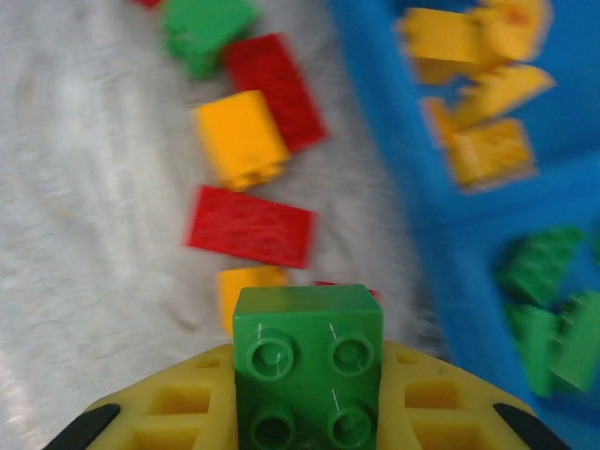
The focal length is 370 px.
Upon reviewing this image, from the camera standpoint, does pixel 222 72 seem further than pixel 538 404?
No

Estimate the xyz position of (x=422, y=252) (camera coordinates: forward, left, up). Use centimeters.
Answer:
(20.4, -6.7, -1.5)

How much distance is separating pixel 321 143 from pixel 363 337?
0.545ft

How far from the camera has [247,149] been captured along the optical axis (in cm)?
17.7

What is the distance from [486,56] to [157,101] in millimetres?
211

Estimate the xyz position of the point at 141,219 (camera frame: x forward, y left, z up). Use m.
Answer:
(0.189, 0.083, 0.003)

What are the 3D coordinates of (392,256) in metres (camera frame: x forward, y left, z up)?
(0.229, -0.057, -0.019)

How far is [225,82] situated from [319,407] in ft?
0.613

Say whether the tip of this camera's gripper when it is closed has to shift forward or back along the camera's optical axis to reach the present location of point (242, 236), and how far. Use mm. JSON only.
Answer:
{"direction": "forward", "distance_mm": 91}

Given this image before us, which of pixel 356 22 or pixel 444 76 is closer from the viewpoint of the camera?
pixel 356 22

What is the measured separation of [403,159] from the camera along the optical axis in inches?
7.57

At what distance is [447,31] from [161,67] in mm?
171

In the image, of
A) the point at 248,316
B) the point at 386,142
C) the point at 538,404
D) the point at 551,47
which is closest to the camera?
the point at 248,316

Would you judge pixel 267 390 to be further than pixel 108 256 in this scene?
No

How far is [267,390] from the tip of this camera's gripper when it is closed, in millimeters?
18

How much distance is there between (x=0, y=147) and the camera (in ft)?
0.572

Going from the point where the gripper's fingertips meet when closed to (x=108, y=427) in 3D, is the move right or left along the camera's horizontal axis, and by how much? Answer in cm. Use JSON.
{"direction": "left", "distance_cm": 3.2}

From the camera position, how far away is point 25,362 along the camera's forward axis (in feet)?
0.546

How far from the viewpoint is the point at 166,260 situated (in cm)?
19.0

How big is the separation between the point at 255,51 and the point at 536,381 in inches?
9.56

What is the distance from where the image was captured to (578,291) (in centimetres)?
26.6

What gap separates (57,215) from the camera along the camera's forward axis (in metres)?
0.178

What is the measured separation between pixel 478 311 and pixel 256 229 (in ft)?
0.386

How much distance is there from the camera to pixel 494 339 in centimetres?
17.9

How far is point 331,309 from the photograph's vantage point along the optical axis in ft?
0.255

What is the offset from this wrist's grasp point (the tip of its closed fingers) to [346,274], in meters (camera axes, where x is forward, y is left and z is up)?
(0.126, -0.026, 0.006)

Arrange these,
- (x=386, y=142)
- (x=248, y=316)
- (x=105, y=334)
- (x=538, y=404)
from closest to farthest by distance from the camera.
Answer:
1. (x=248, y=316)
2. (x=105, y=334)
3. (x=386, y=142)
4. (x=538, y=404)
